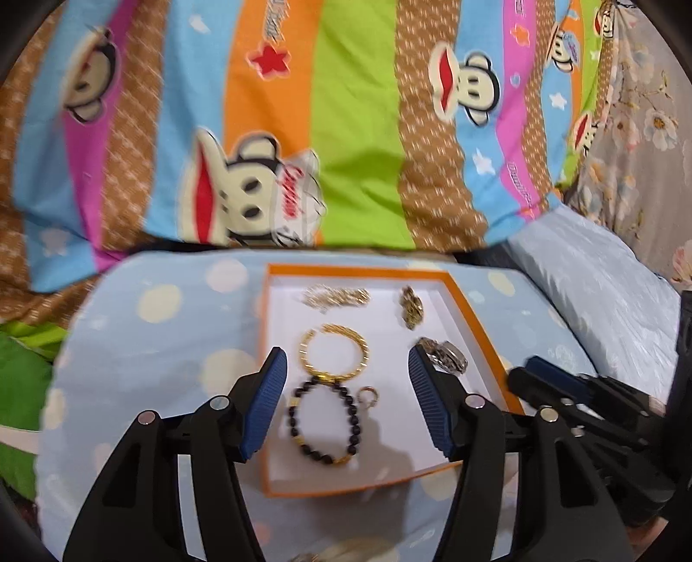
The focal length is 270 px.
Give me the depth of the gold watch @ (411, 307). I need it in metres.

0.276 metres from the camera.

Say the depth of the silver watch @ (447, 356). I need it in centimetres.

It's 22.8 centimetres away.

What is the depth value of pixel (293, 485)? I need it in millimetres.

Pixel (293, 485) sits about 138 millimetres away.

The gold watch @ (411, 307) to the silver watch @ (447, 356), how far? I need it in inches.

About 2.7 inches, straight-line.

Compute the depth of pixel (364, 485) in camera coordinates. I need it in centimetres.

Maybe 14.7 centimetres.

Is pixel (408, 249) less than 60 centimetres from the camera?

yes

